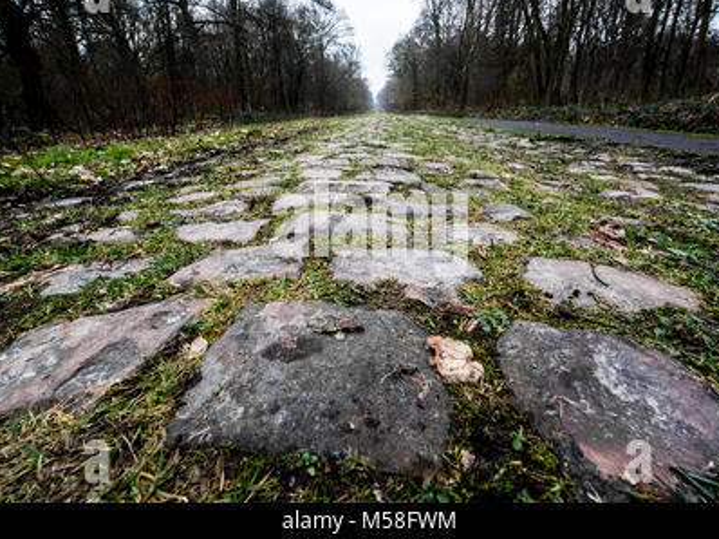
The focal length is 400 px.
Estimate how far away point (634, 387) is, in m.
0.257
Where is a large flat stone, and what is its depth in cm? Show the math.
Pixel: (320, 389)
Endpoints: (201, 382), (447, 397)
Size in pixels = sqrt((447 - 201)^2 + (397 - 382)^2) = 246 px
Physical size ≈ 15.6 cm
Distance = focal length * physical size / size in pixels = 400 * 15.6 / 246 = 25.4 cm
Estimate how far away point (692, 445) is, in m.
0.221
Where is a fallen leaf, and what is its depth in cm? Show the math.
Pixel: (454, 360)
Endpoints: (427, 340), (479, 378)
Size in pixels = sqrt((479 - 427)^2 + (378 - 340)^2) = 64 px
Physical size ≈ 4.6 cm
Distance = focal length * physical size / size in pixels = 400 * 4.6 / 64 = 28.7 cm
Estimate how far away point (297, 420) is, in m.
0.230
